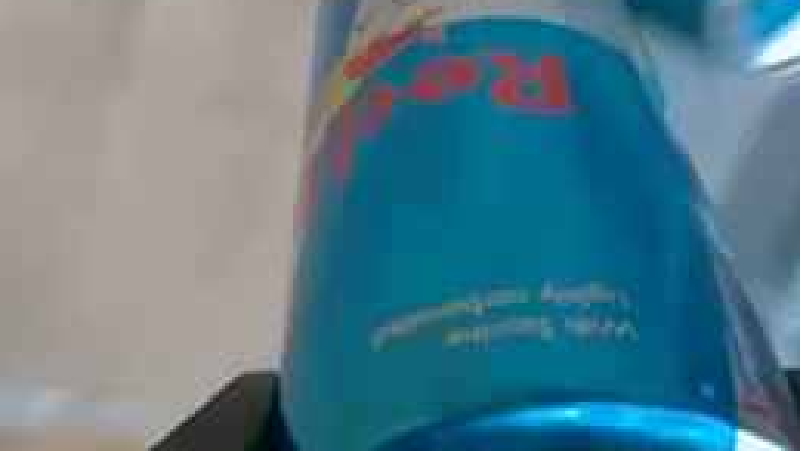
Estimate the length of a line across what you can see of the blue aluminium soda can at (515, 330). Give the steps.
True span ≈ 4.8 cm
Edges: (290, 313), (770, 350)
Span in pixels = sqrt((770 - 290)^2 + (350 - 313)^2) = 481 px
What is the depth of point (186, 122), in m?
0.347
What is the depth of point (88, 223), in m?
0.352
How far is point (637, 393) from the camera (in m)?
0.084
